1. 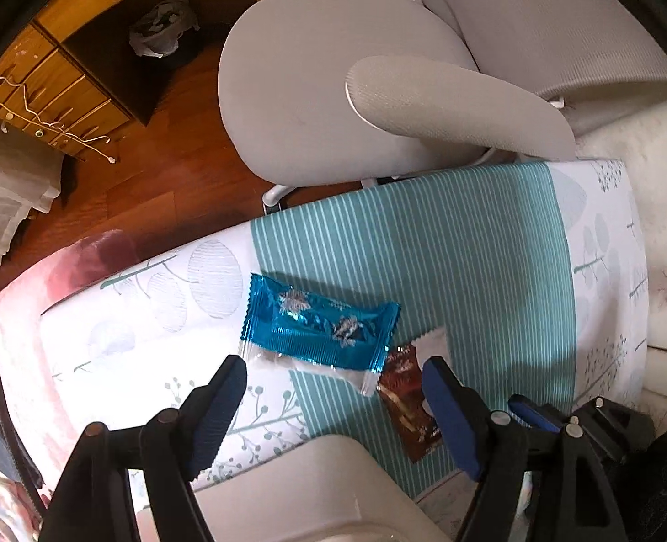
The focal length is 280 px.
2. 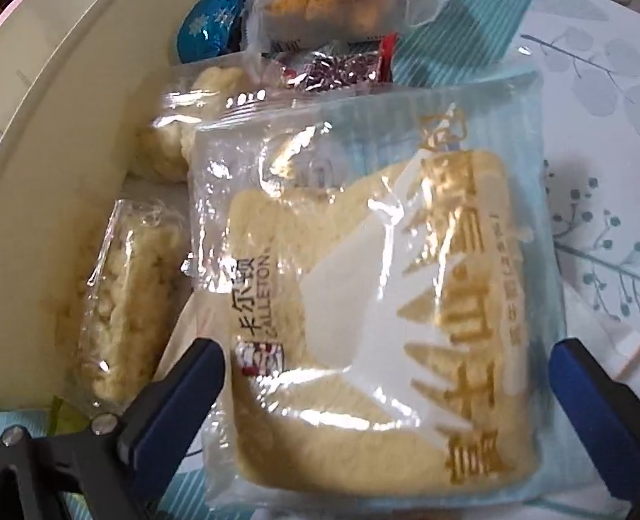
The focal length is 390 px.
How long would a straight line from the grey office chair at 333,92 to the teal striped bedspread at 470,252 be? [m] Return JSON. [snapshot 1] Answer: {"value_m": 0.33}
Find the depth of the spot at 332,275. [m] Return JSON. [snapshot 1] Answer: {"value_m": 0.15}
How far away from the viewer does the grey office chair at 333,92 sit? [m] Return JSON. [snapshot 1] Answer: {"value_m": 0.35}
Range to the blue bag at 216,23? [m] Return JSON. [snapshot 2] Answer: {"value_m": 0.18}
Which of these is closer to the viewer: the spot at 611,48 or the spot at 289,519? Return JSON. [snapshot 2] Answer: {"value": "spot at 289,519"}
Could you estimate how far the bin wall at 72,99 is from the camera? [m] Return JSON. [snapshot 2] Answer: {"value_m": 0.14}
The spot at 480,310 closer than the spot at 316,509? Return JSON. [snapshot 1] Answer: {"value": false}
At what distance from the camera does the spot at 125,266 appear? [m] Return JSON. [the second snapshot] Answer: {"value_m": 0.15}
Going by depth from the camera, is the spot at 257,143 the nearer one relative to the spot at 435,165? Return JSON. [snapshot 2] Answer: {"value": false}
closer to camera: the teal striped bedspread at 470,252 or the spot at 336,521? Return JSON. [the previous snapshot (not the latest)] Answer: {"value": "spot at 336,521"}
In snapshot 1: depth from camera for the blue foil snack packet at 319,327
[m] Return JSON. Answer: {"value_m": 0.14}
